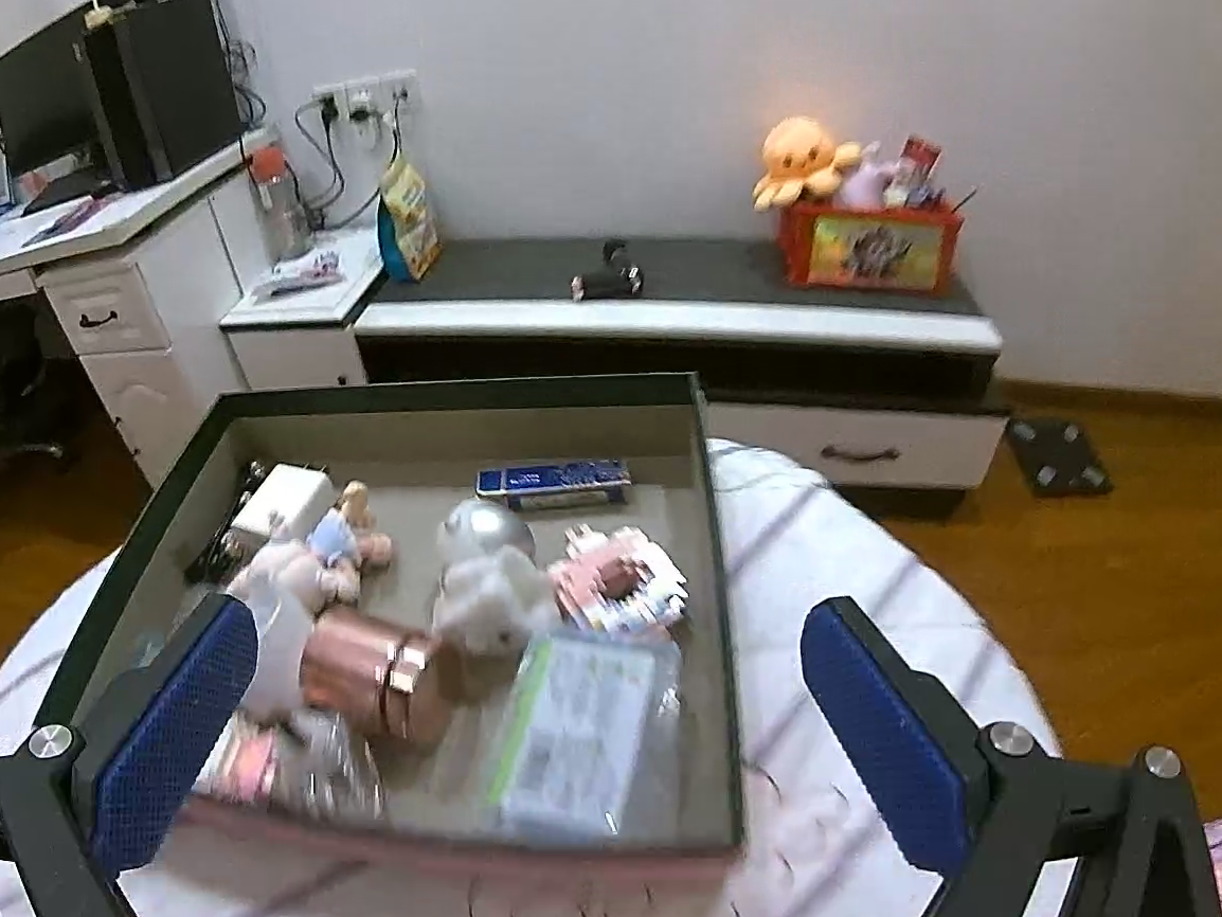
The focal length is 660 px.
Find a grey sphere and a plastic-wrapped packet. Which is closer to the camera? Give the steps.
Grey sphere: at (481, 525), depth: about 27.5 cm
Plastic-wrapped packet: at (587, 745), depth: about 20.6 cm
Depths: 20.6 < 27.5
Answer: plastic-wrapped packet
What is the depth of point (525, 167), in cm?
130.1
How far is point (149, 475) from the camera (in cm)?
135.7
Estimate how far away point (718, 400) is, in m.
1.10
